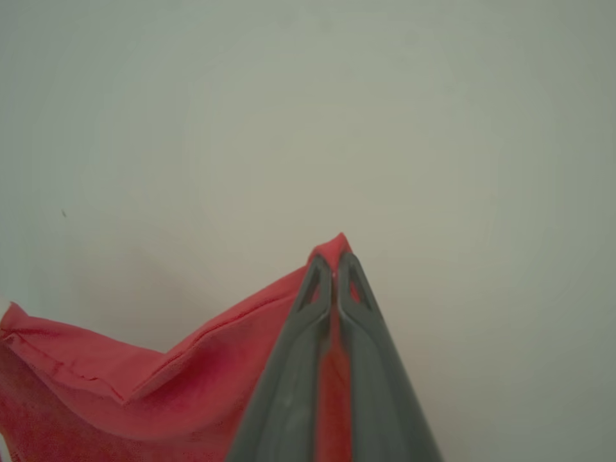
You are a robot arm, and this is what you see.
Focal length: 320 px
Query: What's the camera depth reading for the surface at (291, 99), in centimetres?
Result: 27.2 cm
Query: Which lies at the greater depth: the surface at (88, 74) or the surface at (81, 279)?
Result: The surface at (81, 279)
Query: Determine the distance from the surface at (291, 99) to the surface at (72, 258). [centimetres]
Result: 33.3 cm
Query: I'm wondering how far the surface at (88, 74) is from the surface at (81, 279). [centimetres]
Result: 23.1 cm
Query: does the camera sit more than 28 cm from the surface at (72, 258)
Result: Yes
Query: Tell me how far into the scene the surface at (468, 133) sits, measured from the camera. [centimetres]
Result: 22.7 cm
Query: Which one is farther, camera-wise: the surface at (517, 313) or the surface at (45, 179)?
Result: The surface at (45, 179)
